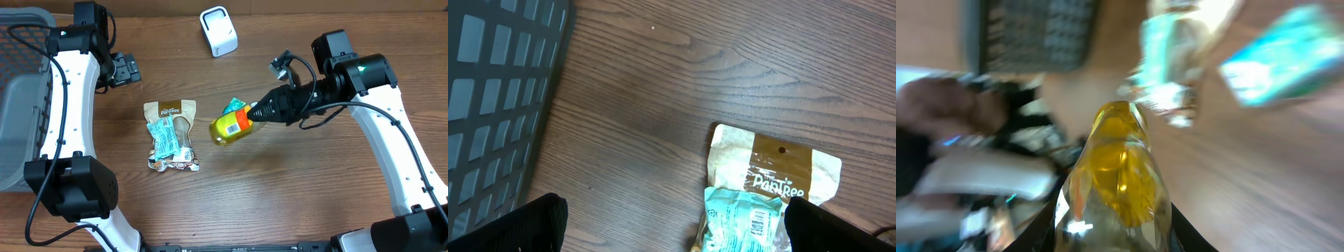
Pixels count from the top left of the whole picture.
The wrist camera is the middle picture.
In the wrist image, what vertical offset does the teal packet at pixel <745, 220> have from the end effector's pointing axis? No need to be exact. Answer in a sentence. The vertical component of the teal packet at pixel <745, 220>'s offset from the gripper axis, in the wrist image, is 12cm down.
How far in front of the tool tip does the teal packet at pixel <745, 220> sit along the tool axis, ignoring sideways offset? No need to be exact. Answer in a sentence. Along the gripper's pointing direction, the teal packet at pixel <745, 220> lies ahead of the fingertips by 10cm.
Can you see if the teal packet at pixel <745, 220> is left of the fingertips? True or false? False
